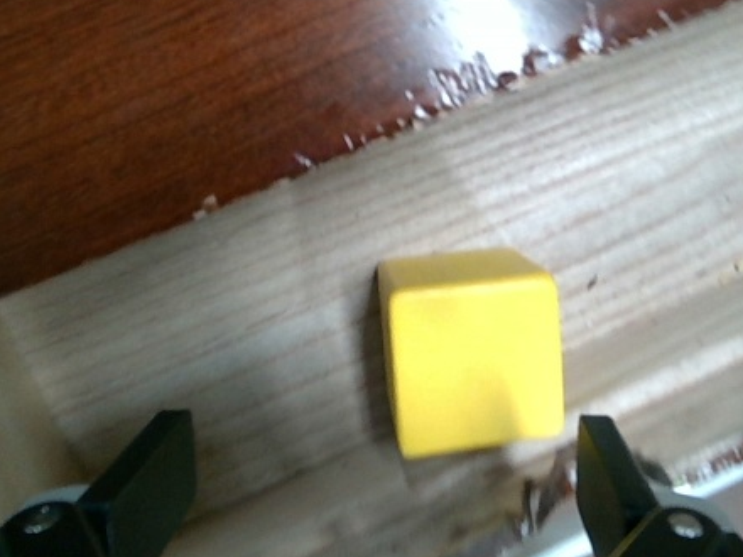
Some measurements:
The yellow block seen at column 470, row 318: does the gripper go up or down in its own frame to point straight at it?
Up
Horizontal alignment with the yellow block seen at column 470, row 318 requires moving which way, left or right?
Right
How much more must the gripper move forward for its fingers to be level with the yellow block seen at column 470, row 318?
2.3cm
